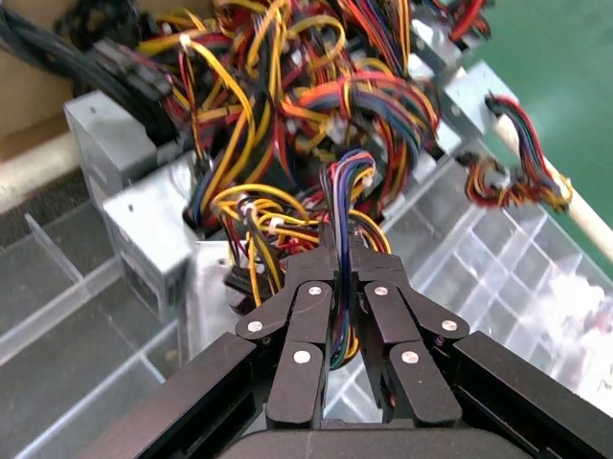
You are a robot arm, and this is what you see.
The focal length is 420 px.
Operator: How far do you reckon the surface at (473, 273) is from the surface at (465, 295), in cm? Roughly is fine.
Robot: 4 centimeters.
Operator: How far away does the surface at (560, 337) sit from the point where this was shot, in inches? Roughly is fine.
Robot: 22 inches.
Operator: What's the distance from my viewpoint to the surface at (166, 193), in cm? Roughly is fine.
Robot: 29 centimeters.
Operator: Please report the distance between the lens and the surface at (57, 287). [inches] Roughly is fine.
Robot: 15 inches.
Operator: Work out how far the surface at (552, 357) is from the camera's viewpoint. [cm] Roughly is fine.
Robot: 54 centimeters.
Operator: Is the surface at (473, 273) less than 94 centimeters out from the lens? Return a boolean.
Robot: True
